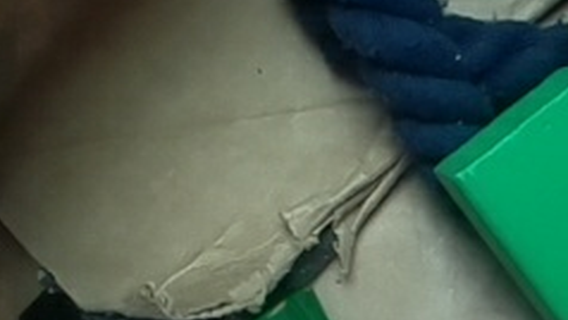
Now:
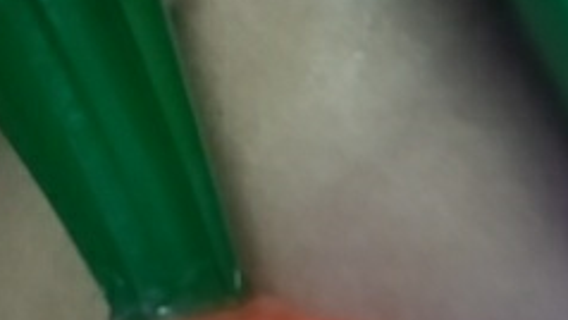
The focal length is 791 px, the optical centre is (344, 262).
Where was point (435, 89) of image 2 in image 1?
[485, 302]
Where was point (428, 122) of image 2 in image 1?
[484, 316]
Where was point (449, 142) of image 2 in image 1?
out of view
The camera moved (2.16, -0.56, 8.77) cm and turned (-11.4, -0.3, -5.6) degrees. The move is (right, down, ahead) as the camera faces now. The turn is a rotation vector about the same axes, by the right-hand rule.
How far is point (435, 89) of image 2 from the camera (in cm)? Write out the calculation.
Same point in image 1: (485, 302)
Lens distortion: small
Without the rotation = (485, 302) rotated by (11.4, 0.3, 5.6) degrees = (494, 158)
Parallax in y = 158 - 89 = 69 px
Pixels from centre = 158 - 262 = -104 px
Depth = (focal length · move down - pixels from centre · move ahead) / parallax = (791 · (-0.56) - (-104) · 8.77) / 69 = (-442.96 - (-912.08)) / 69 = 469.12 / 69 = 6.8 cm
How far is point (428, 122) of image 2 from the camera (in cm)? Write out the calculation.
Same point in image 1: (484, 316)
Lens distortion: small
Without the rotation = (484, 316) rotated by (11.4, 0.3, 5.6) degrees = (491, 172)
Parallax in x = 491 - 428 = 63 px
Pixels from centre = 491 - 344 = 147 px
Depth = (focal length · move right - pixels from centre · move ahead) / parallax = (791 · 2.16 - 147 · 8.77) / 63 = (1708.56 - 1289.19) / 63 = 419.37 / 63 = 6.7 cm
